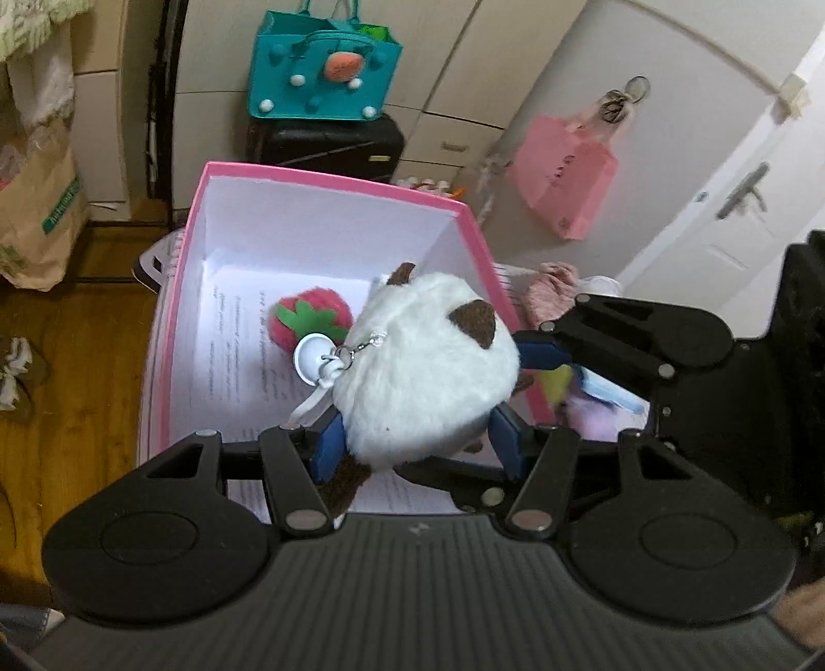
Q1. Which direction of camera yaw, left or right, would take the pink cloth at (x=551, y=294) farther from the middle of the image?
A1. left

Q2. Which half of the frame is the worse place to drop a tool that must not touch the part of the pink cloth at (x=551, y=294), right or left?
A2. right

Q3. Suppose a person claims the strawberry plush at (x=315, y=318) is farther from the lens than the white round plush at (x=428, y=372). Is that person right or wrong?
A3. right

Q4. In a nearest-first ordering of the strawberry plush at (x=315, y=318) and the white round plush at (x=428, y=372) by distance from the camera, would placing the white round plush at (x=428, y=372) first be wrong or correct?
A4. correct

